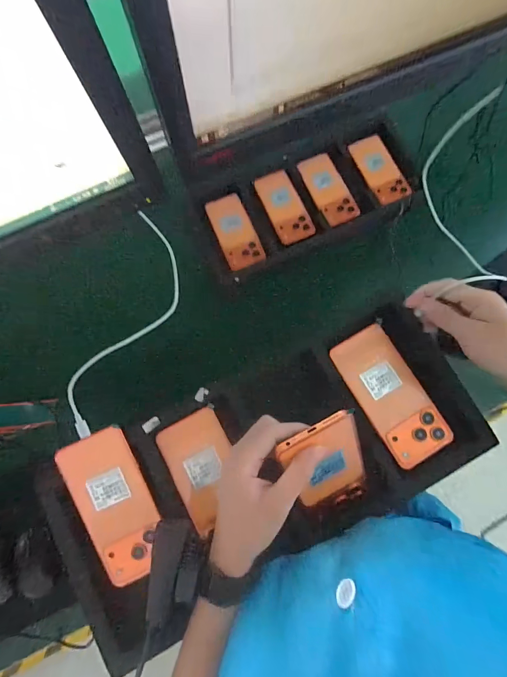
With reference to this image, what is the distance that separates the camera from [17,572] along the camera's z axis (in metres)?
0.574

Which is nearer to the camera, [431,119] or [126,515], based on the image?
[126,515]

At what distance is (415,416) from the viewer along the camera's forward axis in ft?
1.322

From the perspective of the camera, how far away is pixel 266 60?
0.208 meters

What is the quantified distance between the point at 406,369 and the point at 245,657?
31.9 centimetres

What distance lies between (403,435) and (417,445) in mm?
18

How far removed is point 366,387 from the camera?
0.411m

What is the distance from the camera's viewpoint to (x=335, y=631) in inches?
9.59

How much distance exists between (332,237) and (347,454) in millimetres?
468

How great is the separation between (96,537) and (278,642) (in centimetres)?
22.0

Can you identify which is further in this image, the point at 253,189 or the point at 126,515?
the point at 253,189

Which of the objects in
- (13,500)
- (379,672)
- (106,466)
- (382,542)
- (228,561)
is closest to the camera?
(379,672)

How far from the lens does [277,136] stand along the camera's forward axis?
27.67 inches

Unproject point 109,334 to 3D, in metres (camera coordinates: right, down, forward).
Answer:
(-0.193, -0.005, 0.456)

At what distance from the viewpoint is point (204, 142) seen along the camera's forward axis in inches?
8.94

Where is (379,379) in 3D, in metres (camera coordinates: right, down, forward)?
(0.153, 0.049, 0.412)

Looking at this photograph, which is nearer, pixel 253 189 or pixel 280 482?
pixel 280 482

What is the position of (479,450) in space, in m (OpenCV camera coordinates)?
(0.255, 0.127, 0.384)

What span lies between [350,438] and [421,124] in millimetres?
663

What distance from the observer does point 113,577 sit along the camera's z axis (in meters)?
0.369

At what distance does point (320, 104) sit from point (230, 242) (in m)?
0.459

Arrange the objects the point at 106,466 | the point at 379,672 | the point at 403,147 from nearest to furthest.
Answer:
the point at 379,672, the point at 106,466, the point at 403,147

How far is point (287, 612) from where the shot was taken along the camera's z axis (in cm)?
27.3
